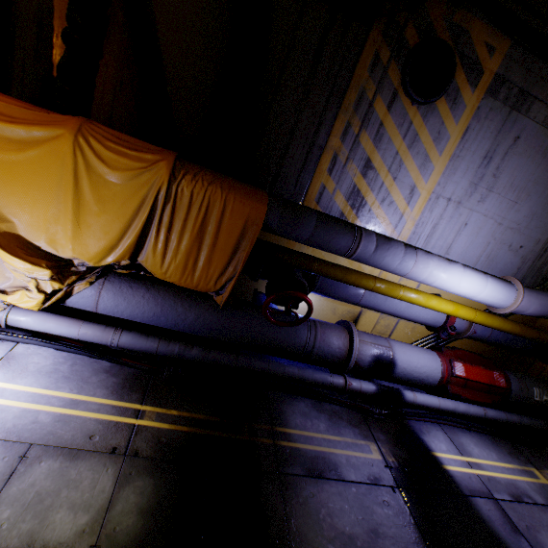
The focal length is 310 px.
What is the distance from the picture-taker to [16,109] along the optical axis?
3.18 m

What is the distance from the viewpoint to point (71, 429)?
280 centimetres

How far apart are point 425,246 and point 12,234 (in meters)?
6.16

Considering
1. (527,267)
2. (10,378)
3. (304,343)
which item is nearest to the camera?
(10,378)

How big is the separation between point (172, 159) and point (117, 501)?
331 centimetres

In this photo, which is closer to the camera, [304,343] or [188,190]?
[188,190]

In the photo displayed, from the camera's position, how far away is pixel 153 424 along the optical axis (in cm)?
314

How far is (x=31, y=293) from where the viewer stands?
3.47 m

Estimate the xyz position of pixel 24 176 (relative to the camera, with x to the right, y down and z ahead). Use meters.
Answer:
(-2.63, -1.02, 3.27)

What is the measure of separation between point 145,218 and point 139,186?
1.21 ft

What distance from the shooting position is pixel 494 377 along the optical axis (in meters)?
5.62

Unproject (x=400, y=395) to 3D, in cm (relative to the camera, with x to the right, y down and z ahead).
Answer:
(199, 192, 480)

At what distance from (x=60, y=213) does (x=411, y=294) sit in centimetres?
486

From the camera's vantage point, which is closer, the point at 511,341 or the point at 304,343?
the point at 304,343

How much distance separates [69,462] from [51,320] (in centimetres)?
172

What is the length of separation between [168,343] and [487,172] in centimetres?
589

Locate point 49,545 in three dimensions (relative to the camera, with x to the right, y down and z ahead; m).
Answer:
(-1.51, 1.83, 2.03)

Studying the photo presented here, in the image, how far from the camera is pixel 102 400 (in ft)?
10.4

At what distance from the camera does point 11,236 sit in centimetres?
339

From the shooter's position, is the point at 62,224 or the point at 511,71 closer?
the point at 62,224

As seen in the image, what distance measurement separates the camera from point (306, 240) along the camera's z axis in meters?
4.15

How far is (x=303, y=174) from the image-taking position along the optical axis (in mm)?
4964

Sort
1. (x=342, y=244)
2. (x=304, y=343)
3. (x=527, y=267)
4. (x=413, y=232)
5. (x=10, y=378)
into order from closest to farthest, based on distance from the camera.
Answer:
(x=10, y=378), (x=342, y=244), (x=304, y=343), (x=413, y=232), (x=527, y=267)
